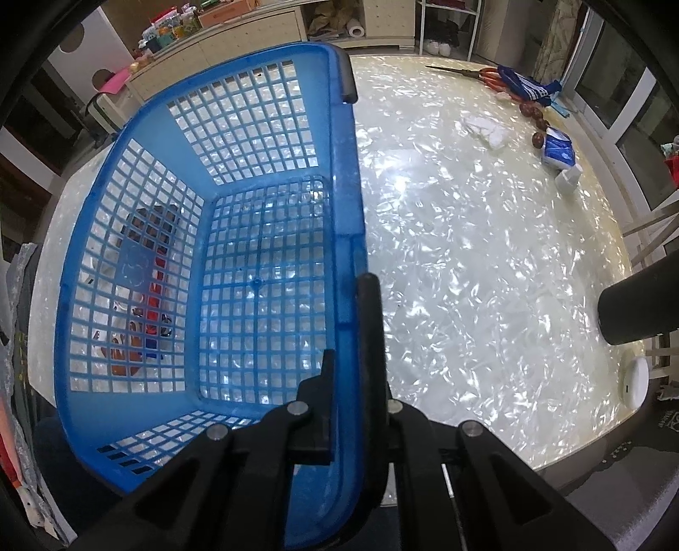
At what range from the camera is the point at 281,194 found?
0.24 metres

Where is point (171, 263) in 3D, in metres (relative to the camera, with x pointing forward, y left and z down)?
(0.199, 0.154, -0.023)

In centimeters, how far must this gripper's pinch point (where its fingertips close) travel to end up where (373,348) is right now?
6.6

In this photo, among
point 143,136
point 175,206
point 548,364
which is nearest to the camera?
point 143,136

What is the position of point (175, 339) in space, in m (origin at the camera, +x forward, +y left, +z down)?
(0.184, 0.141, 0.043)

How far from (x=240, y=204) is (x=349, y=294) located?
21.9 cm

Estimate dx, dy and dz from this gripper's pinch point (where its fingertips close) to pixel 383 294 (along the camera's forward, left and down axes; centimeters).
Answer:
(8.5, -3.4, -3.2)

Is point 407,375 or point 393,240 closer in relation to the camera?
point 407,375

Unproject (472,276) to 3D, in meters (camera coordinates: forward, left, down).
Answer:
(0.211, -0.117, -0.011)

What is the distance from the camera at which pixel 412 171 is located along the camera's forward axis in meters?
0.24

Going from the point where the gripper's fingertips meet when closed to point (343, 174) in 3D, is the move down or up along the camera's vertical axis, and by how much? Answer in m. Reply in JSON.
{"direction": "up", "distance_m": 0.077}

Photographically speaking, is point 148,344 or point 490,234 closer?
point 148,344

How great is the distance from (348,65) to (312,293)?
17.3cm

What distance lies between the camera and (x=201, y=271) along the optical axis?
22.7cm

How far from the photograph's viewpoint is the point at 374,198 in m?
0.24

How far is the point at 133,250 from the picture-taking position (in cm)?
15.1

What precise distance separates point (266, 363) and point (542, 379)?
25.5cm

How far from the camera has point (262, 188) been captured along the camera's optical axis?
248mm

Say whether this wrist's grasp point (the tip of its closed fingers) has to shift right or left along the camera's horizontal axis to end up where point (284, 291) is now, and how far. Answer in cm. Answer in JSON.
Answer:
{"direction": "left", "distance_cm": 5.0}

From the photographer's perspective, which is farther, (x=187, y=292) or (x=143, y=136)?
(x=187, y=292)

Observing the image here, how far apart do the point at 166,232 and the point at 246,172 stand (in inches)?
3.97

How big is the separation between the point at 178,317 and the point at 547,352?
13.62 inches

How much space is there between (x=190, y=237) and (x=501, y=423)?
0.34 metres

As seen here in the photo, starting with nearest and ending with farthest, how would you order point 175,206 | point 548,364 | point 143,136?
point 143,136 < point 548,364 < point 175,206

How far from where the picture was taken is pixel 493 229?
0.723ft

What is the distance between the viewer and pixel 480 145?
24.7 cm

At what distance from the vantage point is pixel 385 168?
24.6 cm
